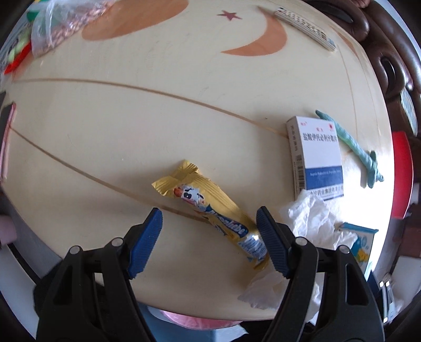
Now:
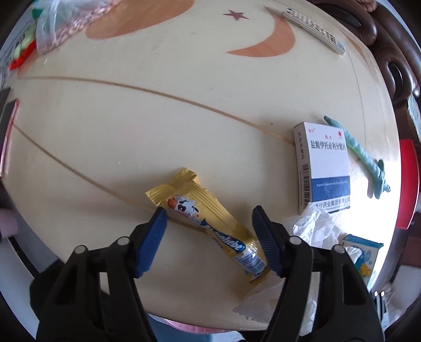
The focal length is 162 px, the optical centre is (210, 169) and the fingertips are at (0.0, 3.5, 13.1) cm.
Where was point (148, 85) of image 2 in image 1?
[147, 84]
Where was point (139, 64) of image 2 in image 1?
[137, 65]
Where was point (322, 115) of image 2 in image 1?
[314, 109]
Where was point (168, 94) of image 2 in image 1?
[167, 93]
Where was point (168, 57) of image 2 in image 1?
[165, 57]
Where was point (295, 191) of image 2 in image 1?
[290, 181]
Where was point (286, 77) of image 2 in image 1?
[279, 75]
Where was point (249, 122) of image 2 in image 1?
[244, 117]
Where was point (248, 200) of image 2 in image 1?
[247, 189]
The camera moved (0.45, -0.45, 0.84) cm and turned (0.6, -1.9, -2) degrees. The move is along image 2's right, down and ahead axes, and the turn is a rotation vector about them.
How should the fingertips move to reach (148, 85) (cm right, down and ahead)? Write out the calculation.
In image 1: (147, 84)
Lens distortion: too large to triangulate
Depth ≈ 13.6 cm
Right of the camera ≈ -6.1 cm
Down from the camera ≈ -8.3 cm
From the fingertips = (right, down, depth) - fingertips = (-6.1, -8.3, 13.6) - (0.0, 3.5, 13.1) = (-6.1, -11.8, 0.5) cm
Would the fingertips close on that exact spot? no
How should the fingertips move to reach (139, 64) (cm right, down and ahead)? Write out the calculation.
In image 1: (137, 65)
Lens distortion: too large to triangulate
Depth ≈ 13.8 cm
Right of the camera ≈ -7.8 cm
Down from the camera ≈ -11.5 cm
From the fingertips = (right, down, depth) - fingertips = (-7.8, -11.5, 13.8) - (0.0, 3.5, 13.1) = (-7.8, -15.0, 0.7) cm
Would the fingertips close on that exact spot? no
